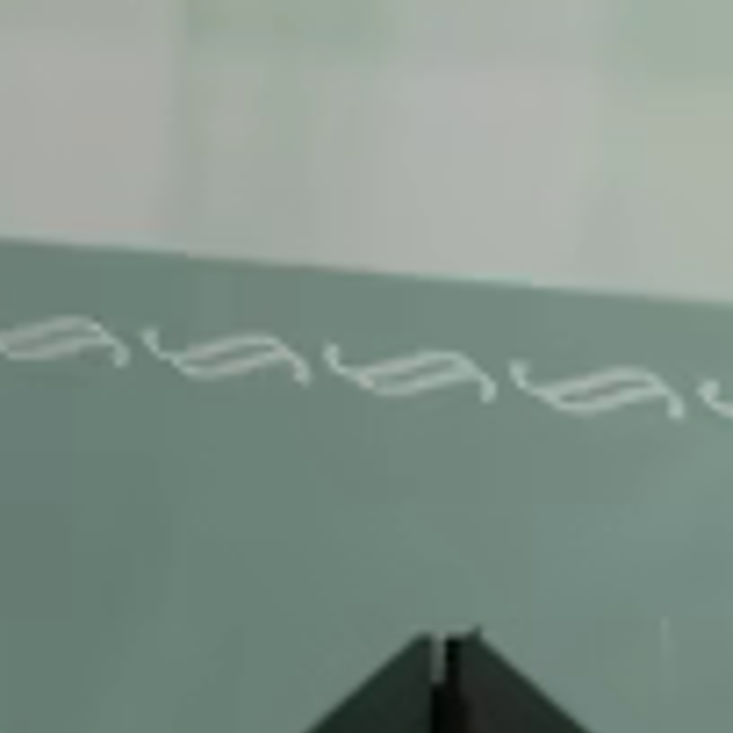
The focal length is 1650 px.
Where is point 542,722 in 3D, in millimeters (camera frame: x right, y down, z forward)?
(18, 36, 165)

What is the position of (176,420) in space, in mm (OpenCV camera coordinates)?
(-39, 11, 341)

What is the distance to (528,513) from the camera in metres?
0.33

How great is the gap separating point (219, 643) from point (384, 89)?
0.391 feet

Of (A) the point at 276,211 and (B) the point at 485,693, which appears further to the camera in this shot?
(A) the point at 276,211

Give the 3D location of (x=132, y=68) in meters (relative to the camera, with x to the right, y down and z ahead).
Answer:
(-0.047, -0.061, 0.336)

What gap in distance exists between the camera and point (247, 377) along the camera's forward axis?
0.34 meters

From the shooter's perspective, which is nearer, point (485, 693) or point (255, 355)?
point (485, 693)

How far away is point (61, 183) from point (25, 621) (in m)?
0.09

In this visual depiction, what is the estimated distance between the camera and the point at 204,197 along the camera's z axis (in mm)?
338

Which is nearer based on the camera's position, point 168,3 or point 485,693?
point 485,693

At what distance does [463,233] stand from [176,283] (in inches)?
2.37

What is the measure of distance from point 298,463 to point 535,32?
99mm

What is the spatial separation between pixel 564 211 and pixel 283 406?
0.228 ft

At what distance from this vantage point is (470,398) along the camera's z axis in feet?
1.09

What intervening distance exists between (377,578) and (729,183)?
4.21 inches

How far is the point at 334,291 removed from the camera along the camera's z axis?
335mm

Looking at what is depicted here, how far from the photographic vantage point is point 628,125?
0.32 m

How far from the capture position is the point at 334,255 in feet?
1.10

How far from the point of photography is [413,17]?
32.8cm

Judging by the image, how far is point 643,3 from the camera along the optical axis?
321mm
